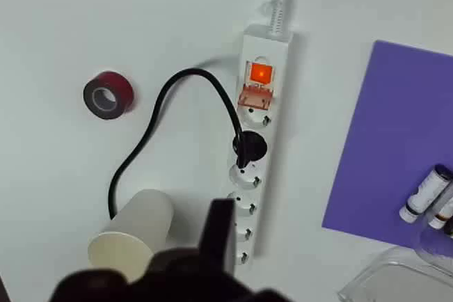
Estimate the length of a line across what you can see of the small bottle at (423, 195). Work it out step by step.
True size ≈ 8.3 cm
Edge pixels: (404, 220), (447, 167)
Size in pixels = sqrt((447 - 404)^2 + (220 - 167)^2) = 68 px
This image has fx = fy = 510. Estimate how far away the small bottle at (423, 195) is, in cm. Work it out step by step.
Depth = focal length * true size / size in pixels = 510 * 8.3 / 68 = 62.2 cm
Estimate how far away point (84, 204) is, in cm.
70.7
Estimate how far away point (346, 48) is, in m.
0.539
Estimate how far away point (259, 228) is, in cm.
69.0
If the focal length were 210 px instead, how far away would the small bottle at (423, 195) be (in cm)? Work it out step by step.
Depth = focal length * true size / size in pixels = 210 * 8.3 / 68 = 25.6 cm
